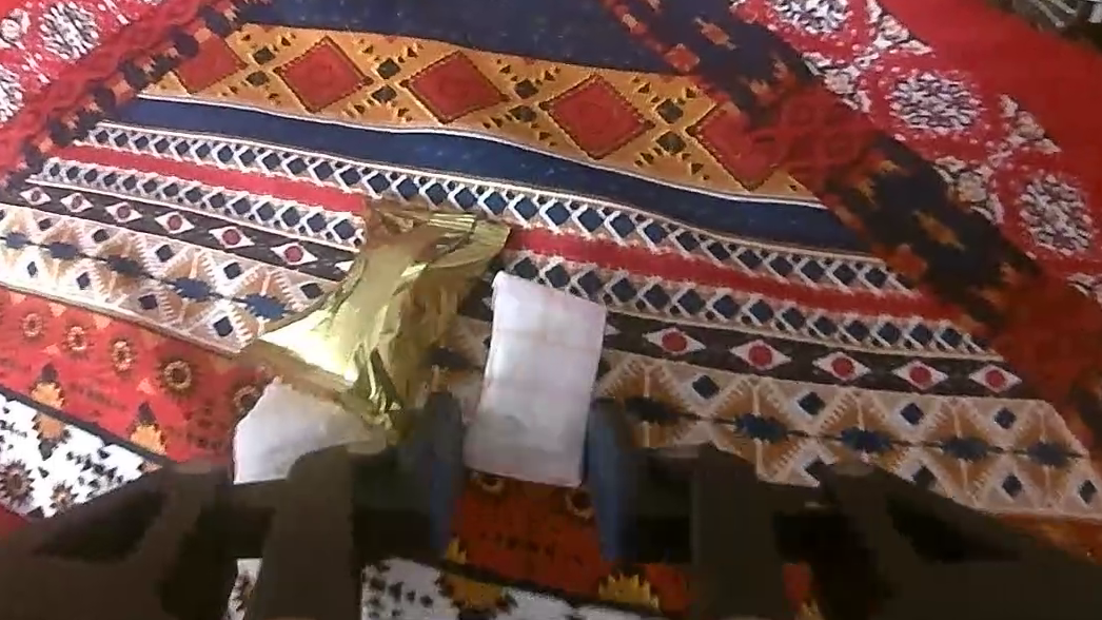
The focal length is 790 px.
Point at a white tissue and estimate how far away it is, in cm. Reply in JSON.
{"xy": [545, 335], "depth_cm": 14.4}
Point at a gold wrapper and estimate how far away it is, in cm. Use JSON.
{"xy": [358, 350], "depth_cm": 16.8}
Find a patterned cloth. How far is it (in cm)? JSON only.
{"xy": [855, 231], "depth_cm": 19.9}
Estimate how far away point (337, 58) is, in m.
0.246
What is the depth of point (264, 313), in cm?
20.9
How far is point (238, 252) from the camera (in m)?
0.219
